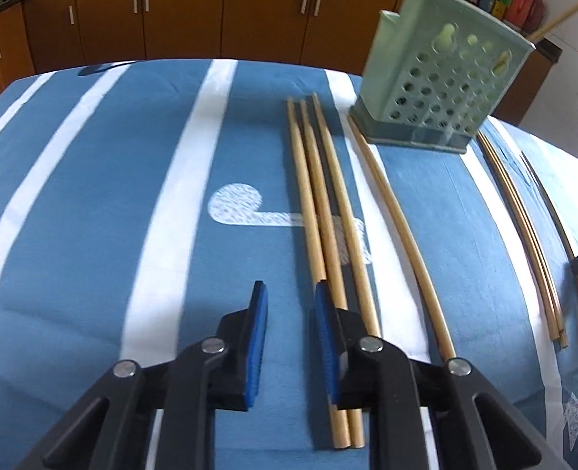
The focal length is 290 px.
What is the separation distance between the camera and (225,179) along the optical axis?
0.613 feet

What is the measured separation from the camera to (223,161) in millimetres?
196

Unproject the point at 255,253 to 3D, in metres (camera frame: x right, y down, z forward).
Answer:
(-0.018, 0.010, 0.160)

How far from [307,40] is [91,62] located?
111.1 cm

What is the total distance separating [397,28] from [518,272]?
209 mm

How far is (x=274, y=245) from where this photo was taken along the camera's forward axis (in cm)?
16.5

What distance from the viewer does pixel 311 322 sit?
0.466 feet

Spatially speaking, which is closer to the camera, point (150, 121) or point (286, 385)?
point (286, 385)

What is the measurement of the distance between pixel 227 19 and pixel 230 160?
1213 mm

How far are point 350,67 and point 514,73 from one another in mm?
1259

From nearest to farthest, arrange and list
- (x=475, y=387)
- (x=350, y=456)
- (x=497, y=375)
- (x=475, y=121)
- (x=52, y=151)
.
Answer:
1. (x=475, y=387)
2. (x=350, y=456)
3. (x=497, y=375)
4. (x=52, y=151)
5. (x=475, y=121)

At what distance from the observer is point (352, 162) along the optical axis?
21.8cm

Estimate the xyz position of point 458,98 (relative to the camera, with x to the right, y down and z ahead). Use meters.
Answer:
(0.147, -0.116, 0.201)

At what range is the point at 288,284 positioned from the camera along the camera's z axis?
15.2 centimetres

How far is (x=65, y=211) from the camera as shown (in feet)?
0.497

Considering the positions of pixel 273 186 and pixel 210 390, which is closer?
pixel 210 390

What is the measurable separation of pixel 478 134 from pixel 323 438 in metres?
0.354

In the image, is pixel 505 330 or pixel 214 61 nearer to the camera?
pixel 505 330

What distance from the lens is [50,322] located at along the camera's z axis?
113mm

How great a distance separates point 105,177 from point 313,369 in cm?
17.8

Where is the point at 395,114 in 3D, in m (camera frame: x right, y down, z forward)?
(0.088, -0.100, 0.217)

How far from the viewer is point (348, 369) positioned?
0.073 meters

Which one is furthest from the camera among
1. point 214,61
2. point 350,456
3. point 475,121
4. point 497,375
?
point 214,61
